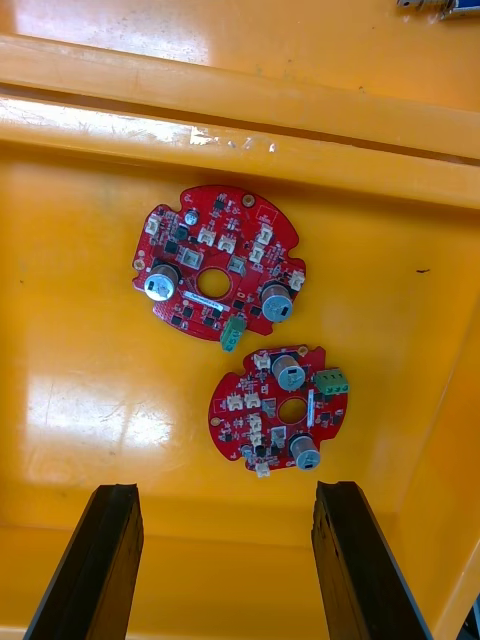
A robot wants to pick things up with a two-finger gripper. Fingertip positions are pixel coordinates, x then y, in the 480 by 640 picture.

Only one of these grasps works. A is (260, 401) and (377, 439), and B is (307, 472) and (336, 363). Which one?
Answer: B

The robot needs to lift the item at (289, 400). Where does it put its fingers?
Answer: [[211, 455], [339, 441]]

